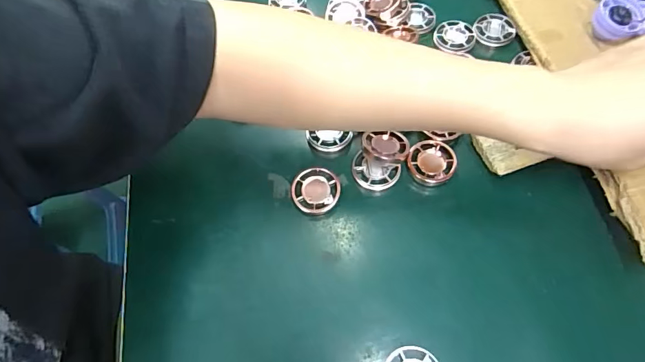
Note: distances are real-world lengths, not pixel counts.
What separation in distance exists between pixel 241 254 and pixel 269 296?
39 mm

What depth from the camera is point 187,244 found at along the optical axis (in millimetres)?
333

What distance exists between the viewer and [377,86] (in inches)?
10.75

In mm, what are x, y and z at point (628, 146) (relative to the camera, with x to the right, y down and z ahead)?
(189, -21, 261)

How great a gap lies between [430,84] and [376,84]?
0.111 ft

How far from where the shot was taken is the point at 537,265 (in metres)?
0.316

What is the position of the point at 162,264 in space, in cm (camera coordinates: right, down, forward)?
(-12.4, 6.5, 32.8)

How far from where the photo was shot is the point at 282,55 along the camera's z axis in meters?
0.268

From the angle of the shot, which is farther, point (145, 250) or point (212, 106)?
point (145, 250)

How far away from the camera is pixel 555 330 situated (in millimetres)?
292

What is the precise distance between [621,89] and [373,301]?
0.687 feet

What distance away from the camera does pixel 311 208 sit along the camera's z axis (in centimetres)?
33.4

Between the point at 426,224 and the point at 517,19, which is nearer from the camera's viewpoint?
the point at 426,224

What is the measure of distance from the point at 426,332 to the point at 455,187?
0.391ft

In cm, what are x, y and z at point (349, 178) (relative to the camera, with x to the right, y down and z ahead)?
(2.3, -0.2, 35.6)

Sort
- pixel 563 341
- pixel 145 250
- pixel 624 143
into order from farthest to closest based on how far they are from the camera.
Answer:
1. pixel 145 250
2. pixel 563 341
3. pixel 624 143

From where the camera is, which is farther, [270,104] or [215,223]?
[215,223]

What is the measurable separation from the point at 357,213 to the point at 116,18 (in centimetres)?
21.2

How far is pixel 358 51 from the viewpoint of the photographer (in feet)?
0.893

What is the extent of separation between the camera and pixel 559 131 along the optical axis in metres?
0.263

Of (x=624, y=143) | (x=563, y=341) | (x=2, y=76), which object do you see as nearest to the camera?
(x=2, y=76)

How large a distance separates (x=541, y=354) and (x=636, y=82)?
184 millimetres

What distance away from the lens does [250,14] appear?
10.60 inches
